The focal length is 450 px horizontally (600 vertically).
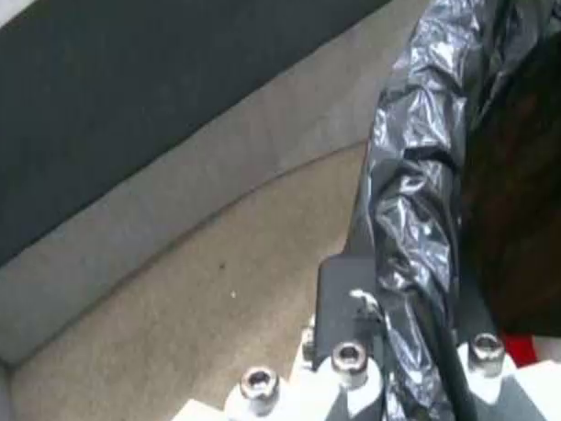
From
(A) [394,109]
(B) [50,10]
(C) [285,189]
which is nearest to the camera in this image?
(A) [394,109]

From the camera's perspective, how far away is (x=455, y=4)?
13.7cm

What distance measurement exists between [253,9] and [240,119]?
0.468 ft

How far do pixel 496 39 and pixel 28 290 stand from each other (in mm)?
478

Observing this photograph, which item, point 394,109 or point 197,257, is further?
point 197,257

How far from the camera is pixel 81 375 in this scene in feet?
1.571

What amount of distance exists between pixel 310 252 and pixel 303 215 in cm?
4.3

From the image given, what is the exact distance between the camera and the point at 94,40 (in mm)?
304

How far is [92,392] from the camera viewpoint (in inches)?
18.20

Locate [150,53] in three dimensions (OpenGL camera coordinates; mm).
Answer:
(-94, 85, -341)

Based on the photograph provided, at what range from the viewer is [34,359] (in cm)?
50.8

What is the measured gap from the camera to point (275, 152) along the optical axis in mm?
524

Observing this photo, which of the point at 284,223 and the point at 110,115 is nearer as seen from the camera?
the point at 110,115

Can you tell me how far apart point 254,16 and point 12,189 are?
0.206m

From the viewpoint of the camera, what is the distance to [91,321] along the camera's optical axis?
1.691 ft

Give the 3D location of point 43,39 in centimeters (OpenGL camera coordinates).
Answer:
(-13.9, 7.6, -28.2)

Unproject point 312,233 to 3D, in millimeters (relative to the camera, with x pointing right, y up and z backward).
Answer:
(37, -20, -490)

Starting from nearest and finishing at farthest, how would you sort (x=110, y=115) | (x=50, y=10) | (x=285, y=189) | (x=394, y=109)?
1. (x=394, y=109)
2. (x=50, y=10)
3. (x=110, y=115)
4. (x=285, y=189)

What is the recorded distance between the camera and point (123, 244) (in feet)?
1.664

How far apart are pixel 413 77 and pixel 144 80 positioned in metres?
0.271

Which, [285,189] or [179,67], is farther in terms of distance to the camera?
[285,189]

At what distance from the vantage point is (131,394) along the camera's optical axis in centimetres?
44.5

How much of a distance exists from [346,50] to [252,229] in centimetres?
18.2
